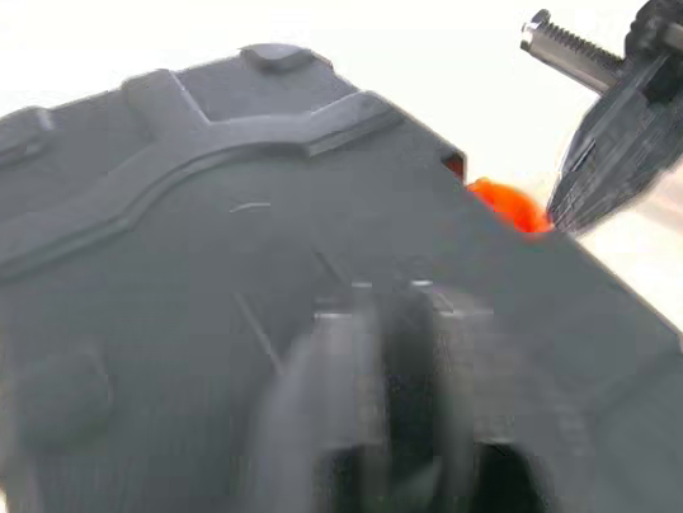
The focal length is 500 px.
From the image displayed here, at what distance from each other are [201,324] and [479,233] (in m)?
0.067

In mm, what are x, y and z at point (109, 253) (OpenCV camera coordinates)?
(-57, -1, 126)

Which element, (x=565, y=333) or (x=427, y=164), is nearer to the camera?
(x=565, y=333)

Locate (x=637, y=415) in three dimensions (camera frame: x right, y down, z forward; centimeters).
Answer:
(5.4, 2.9, 8.8)

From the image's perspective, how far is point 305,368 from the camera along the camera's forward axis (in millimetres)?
73

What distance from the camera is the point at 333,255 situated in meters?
0.118

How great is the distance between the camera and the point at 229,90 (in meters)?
0.164

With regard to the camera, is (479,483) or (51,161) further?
(51,161)

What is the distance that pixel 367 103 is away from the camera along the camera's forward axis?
0.150 m

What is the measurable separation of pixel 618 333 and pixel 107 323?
0.109 meters

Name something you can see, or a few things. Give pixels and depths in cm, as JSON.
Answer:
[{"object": "lid", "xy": [199, 222], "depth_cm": 12.9}]

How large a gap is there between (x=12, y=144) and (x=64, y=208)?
41mm

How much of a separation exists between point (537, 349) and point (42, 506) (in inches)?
3.80

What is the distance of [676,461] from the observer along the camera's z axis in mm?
82

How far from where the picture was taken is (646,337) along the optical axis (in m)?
0.097

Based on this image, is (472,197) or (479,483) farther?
(472,197)

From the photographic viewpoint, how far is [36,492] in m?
0.091

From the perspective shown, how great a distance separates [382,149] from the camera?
0.459 ft
